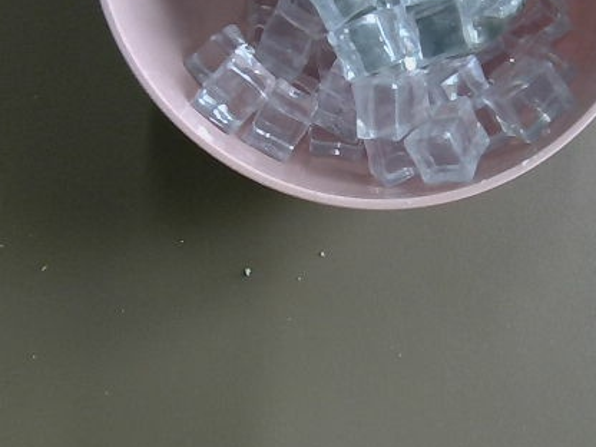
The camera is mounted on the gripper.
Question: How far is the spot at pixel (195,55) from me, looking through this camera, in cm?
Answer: About 27.4 centimetres from the camera.

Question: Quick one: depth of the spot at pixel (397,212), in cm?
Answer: I'd say 32.5 centimetres.

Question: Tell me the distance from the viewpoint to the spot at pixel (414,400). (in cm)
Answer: Maybe 32.4 centimetres.

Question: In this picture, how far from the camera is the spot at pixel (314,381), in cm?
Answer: About 32.8 centimetres from the camera.

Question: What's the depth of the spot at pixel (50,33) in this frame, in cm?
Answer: Its depth is about 33.8 centimetres.

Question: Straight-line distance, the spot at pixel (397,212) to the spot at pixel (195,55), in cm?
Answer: It comes to 12.1 centimetres.

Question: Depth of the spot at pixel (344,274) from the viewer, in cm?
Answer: It's about 32.7 centimetres away.

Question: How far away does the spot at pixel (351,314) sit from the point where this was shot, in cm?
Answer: 32.7 centimetres, roughly.

